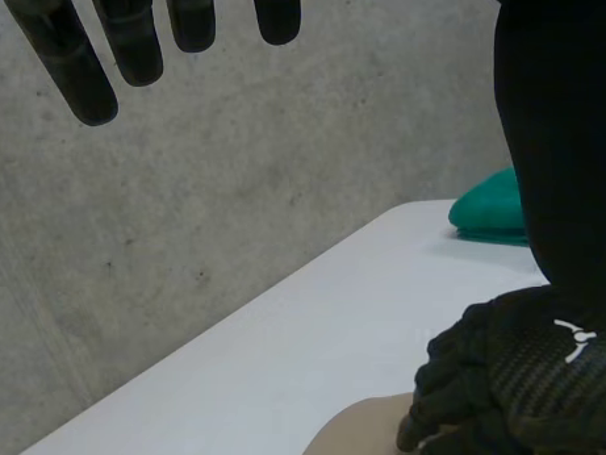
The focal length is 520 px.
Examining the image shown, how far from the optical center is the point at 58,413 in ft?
2.062

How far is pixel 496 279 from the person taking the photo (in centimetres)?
58.5

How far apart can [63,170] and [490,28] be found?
1.029m

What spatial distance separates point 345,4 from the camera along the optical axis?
934mm

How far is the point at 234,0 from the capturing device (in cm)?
79.0

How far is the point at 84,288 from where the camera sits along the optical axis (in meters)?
0.650

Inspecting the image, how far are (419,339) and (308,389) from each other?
0.402 ft

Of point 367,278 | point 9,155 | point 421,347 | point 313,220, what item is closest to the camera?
point 421,347

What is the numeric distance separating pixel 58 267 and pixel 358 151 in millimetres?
550

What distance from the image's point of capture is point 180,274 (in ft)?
2.401

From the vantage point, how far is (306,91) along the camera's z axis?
87.7 centimetres

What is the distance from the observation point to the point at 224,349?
670mm

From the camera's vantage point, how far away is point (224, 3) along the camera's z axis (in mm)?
778

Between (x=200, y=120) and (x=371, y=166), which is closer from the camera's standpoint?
(x=200, y=120)

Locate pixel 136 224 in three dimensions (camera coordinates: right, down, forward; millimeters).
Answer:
(-226, -4, 692)

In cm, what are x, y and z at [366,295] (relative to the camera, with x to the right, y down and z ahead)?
(8.1, 8.7, 66.6)

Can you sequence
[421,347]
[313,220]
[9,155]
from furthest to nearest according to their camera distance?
[313,220] > [9,155] > [421,347]

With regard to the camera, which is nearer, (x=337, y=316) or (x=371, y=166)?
(x=337, y=316)

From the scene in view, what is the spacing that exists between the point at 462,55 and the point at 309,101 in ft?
1.539

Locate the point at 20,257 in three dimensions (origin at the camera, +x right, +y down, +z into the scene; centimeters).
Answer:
(-33.7, 3.5, 60.4)

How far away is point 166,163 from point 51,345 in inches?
10.98

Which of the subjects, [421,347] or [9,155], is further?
[9,155]

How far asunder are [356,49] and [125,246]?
21.90 inches
